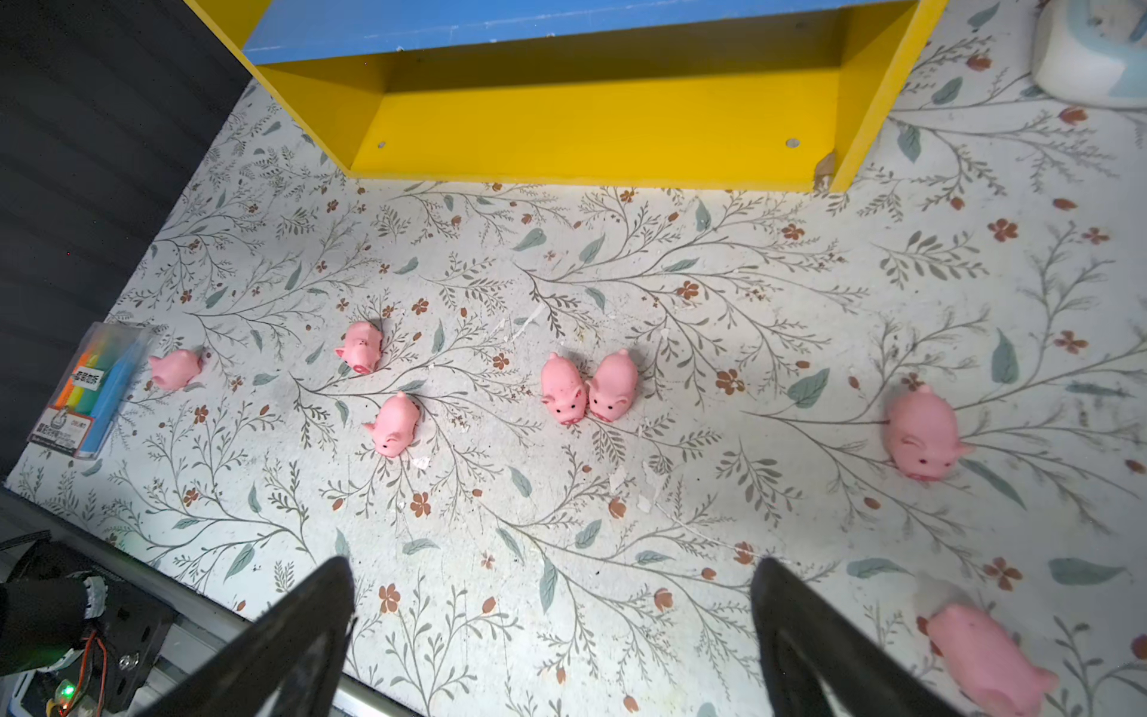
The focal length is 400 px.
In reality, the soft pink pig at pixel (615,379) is 3 centimetres wide.
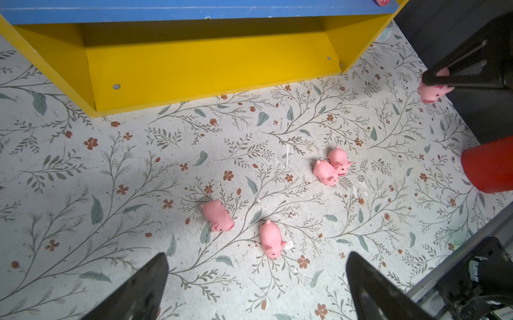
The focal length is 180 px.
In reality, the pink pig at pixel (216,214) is 3 centimetres wide.
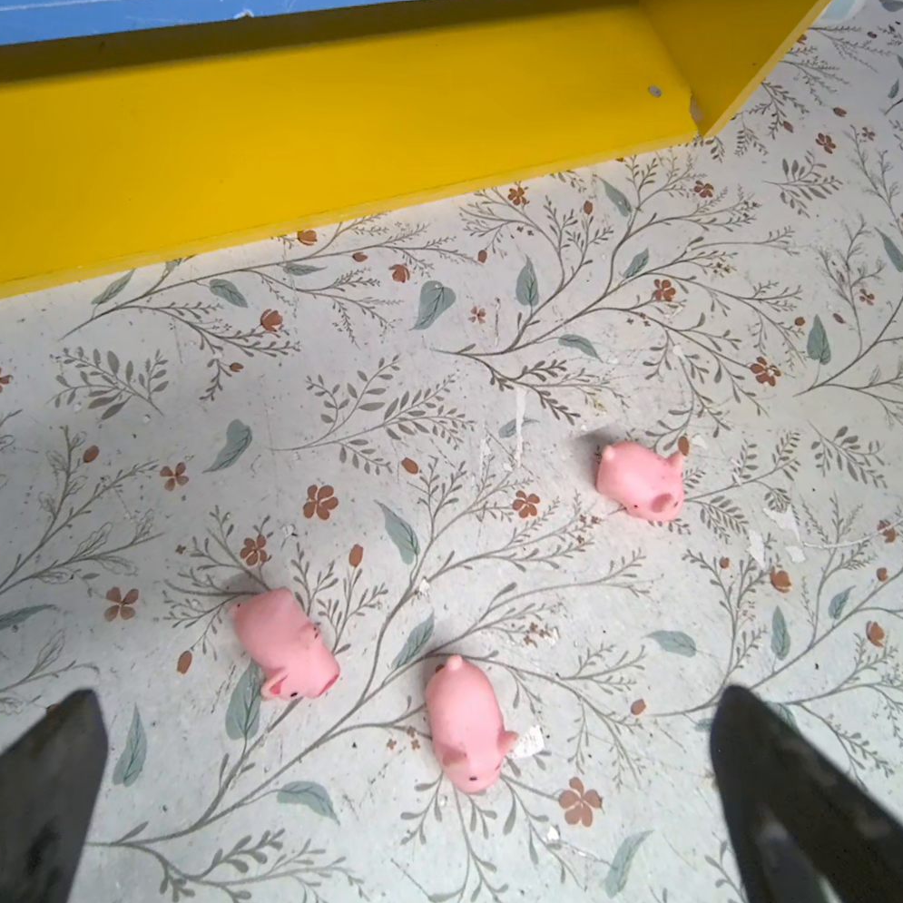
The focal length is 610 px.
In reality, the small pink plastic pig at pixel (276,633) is 3 centimetres wide.
